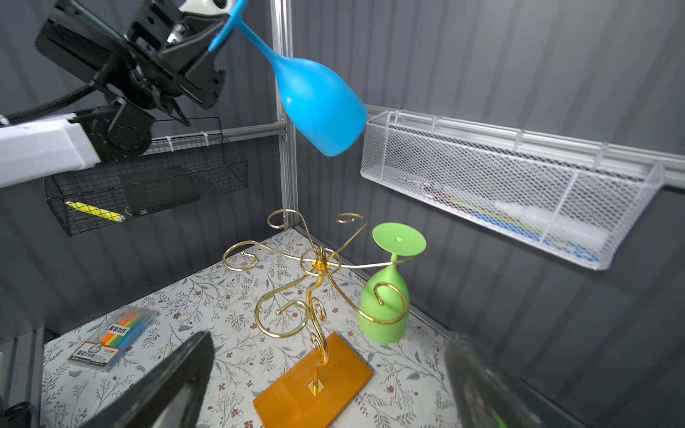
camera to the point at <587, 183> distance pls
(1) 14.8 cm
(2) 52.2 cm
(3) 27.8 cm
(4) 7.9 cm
3
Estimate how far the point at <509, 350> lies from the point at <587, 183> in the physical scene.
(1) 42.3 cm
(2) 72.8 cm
1
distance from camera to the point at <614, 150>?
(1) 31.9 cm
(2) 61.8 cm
1
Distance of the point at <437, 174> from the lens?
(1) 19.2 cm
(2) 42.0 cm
2
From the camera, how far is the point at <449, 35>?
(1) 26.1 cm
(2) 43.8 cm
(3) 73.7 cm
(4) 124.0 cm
2
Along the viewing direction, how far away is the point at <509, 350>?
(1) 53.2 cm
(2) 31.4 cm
1
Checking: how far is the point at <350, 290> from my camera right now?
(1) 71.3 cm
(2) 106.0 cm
1
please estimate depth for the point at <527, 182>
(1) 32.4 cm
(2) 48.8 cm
1
